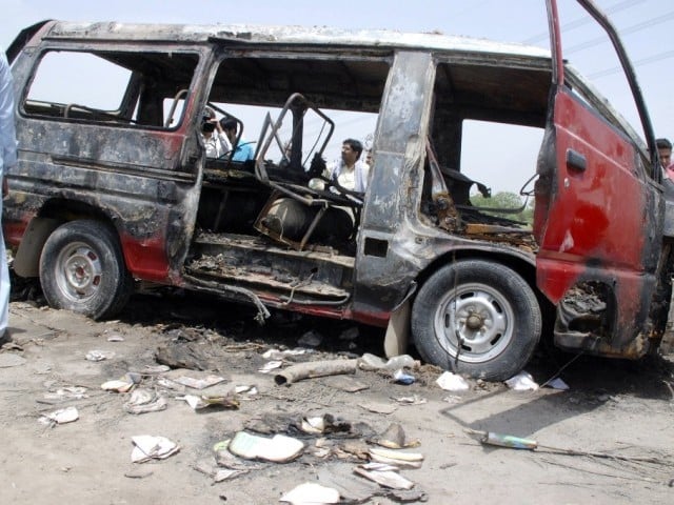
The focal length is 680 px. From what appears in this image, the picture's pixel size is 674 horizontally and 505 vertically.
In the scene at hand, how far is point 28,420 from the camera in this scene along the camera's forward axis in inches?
131

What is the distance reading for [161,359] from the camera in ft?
14.5

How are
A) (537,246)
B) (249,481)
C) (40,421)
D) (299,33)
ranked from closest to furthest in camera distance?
(249,481), (40,421), (537,246), (299,33)

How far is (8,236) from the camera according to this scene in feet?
18.4

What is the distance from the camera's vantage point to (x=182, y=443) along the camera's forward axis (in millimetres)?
3145

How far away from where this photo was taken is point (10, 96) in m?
4.58

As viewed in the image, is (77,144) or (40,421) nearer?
(40,421)

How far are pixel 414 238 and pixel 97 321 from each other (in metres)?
2.69

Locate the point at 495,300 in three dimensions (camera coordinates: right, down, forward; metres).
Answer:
(1.03, 0.31, 4.40)

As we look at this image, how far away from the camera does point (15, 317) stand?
5.37 m

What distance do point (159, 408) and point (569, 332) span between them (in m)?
2.49

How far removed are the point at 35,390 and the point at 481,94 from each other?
13.6ft

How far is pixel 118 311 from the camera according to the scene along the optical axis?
18.1ft

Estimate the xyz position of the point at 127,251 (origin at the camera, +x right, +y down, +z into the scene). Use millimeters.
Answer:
(-1622, -4, 5242)

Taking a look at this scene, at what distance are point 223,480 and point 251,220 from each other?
12.1 ft

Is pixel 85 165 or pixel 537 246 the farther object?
pixel 85 165

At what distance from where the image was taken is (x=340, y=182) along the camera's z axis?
699 centimetres

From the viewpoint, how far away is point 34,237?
5641 millimetres

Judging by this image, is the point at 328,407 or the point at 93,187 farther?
the point at 93,187

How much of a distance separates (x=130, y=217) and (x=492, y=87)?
307 cm

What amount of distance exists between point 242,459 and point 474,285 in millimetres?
2050

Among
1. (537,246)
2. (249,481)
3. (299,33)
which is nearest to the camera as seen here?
(249,481)

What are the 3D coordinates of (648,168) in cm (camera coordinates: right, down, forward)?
(207, -56, 450)
